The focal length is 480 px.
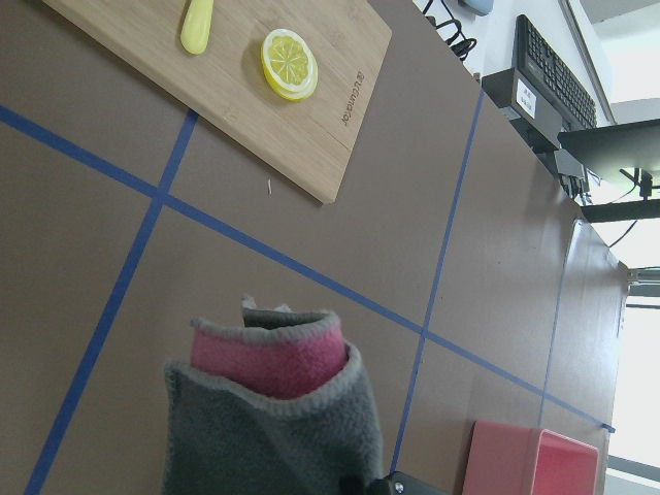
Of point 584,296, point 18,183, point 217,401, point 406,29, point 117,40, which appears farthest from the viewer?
point 584,296

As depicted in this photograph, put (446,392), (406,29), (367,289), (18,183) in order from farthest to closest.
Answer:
(446,392)
(406,29)
(367,289)
(18,183)

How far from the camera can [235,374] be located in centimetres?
16.7

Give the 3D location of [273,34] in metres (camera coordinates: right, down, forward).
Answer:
(-0.052, -0.197, 0.438)

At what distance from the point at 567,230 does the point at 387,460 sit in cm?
64.1

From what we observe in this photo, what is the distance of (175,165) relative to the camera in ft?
1.33

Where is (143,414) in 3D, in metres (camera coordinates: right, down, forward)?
(-0.150, 0.131, 0.384)

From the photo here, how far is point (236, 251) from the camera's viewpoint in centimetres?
44.5

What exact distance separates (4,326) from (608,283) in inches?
47.30

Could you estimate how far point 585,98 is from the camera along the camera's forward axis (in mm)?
1261

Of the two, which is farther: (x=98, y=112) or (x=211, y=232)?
(x=211, y=232)

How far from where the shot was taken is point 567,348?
37.95 inches

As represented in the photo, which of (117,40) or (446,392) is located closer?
(117,40)

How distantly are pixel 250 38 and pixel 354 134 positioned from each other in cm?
15.2

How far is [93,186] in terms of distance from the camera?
14.23 inches

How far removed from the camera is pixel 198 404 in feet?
0.58

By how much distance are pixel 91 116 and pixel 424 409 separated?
51.7cm

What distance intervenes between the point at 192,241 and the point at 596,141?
773 millimetres

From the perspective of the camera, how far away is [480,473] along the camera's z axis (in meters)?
0.68

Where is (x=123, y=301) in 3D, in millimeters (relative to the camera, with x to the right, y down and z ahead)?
(-162, 40, 375)

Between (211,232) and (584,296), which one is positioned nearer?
(211,232)

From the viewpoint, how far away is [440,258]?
0.67 metres

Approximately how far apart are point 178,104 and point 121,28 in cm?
7.0
